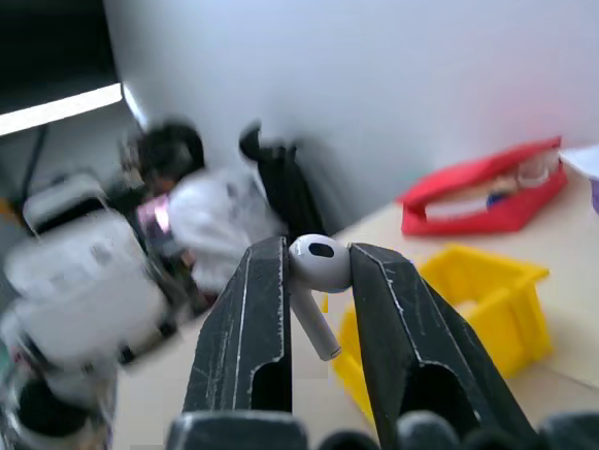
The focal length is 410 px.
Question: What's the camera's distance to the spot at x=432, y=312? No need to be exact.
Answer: 7 centimeters from the camera.

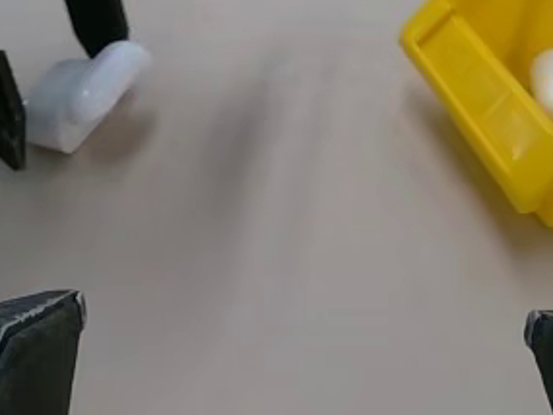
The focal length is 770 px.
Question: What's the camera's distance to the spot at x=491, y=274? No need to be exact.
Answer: 28 centimeters from the camera.

